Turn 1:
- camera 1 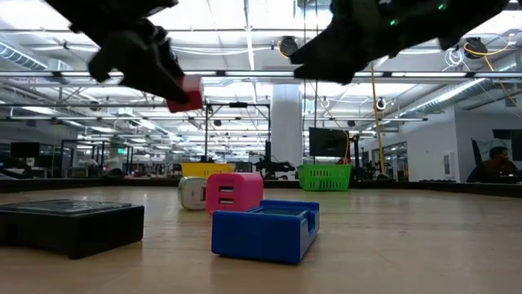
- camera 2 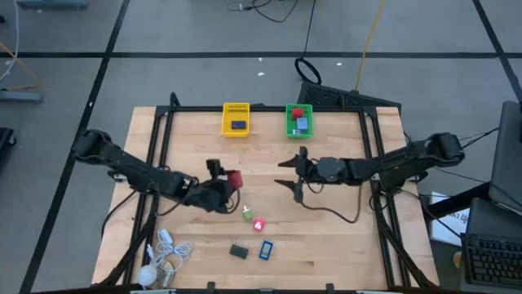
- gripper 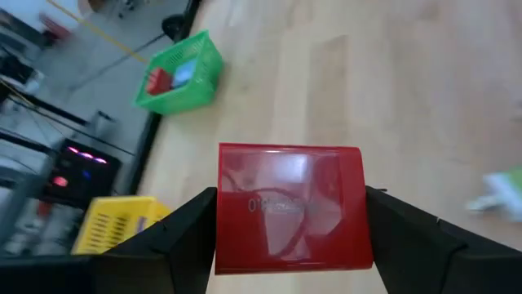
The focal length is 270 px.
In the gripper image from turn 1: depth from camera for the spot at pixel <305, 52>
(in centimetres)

35 cm

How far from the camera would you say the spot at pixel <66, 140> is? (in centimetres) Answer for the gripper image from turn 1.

218 cm

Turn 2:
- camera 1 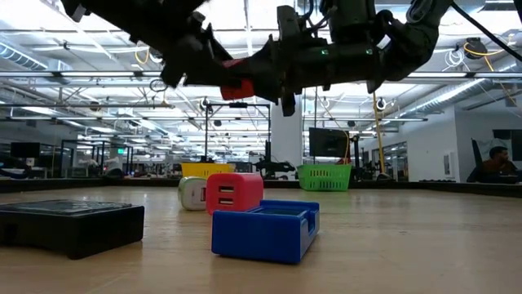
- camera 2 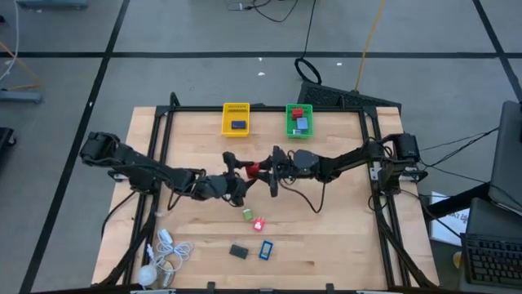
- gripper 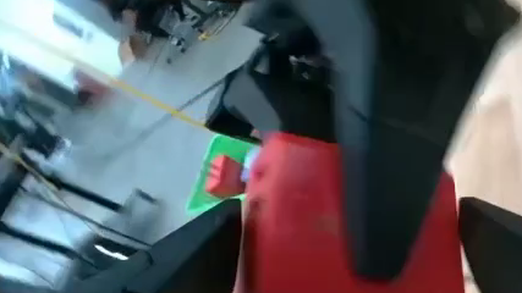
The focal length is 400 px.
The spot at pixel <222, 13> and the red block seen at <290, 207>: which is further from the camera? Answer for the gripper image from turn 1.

The spot at pixel <222, 13>

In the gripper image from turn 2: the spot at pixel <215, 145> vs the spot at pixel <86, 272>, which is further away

The spot at pixel <86, 272>

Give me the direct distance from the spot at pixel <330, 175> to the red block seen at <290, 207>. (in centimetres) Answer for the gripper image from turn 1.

2 cm

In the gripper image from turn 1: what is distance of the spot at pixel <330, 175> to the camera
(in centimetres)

10 cm

